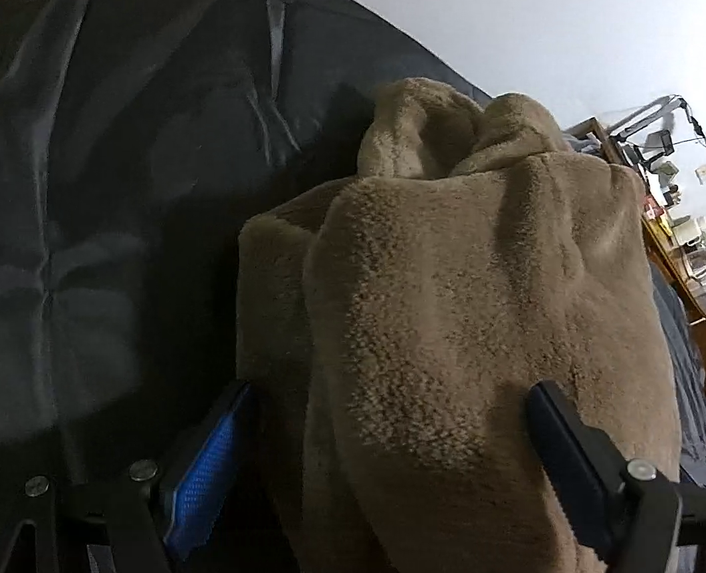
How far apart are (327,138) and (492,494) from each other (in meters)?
0.195

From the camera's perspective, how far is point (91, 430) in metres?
0.105

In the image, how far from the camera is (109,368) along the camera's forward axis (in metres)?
0.117

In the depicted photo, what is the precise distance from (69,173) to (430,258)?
13.8 centimetres

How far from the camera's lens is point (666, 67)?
112.6 centimetres

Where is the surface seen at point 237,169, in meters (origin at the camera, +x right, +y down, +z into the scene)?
(-0.054, -0.053, 0.178)

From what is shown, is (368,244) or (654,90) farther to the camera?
(654,90)

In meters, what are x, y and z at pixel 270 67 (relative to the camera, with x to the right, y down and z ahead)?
(-0.052, -0.128, 0.213)

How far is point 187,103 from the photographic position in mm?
171

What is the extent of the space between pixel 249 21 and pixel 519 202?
0.203 meters

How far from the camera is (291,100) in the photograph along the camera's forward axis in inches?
8.47

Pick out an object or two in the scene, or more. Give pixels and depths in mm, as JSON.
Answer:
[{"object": "brown fleece garment", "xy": [467, 328], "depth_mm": 110}, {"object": "dark sheet", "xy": [66, 194], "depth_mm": 122}, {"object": "cluttered shelf", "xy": [681, 228], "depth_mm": 1910}]

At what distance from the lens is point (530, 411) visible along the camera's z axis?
10.1 centimetres

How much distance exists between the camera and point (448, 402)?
0.095 metres

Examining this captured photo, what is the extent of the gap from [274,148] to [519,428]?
16.8 centimetres

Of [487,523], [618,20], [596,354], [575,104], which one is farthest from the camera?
[575,104]

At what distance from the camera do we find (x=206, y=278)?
152 millimetres

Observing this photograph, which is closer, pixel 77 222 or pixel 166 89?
pixel 77 222
